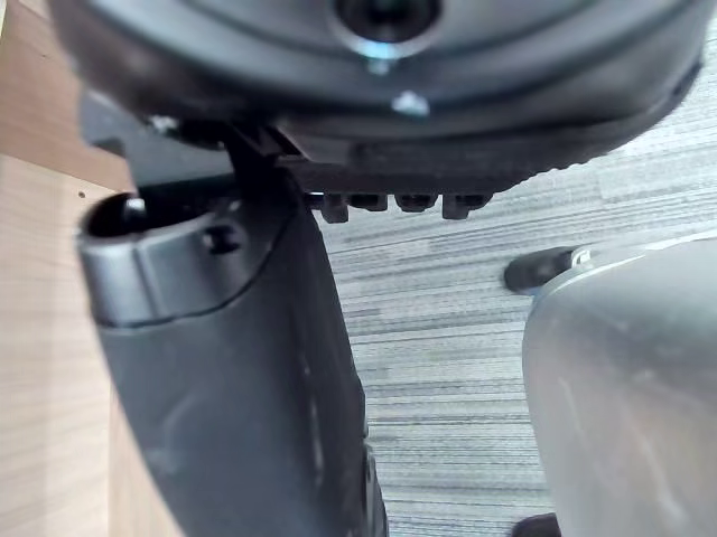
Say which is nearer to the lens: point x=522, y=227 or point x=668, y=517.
Point x=668, y=517.
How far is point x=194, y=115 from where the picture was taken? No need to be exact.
47 mm.
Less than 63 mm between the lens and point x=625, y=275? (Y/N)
N.
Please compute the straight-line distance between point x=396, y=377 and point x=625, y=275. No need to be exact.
509 mm.
